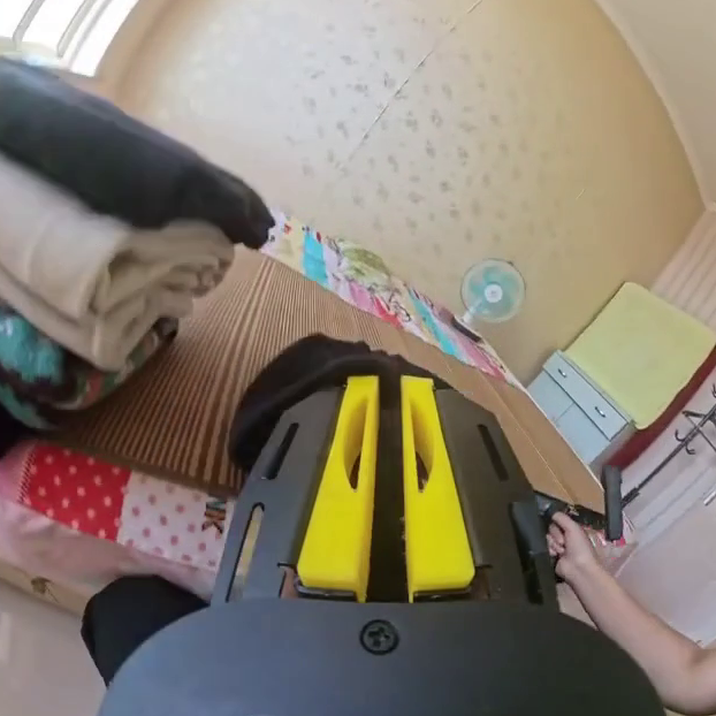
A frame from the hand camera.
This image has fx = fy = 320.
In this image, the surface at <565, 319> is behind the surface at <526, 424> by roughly 1.23 m.
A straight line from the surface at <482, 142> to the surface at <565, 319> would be 1.57 m long.
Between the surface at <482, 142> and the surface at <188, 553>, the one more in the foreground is the surface at <188, 553>.
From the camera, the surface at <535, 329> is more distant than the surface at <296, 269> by 1.29 m.
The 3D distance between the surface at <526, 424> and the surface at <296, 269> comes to 1.01 m.
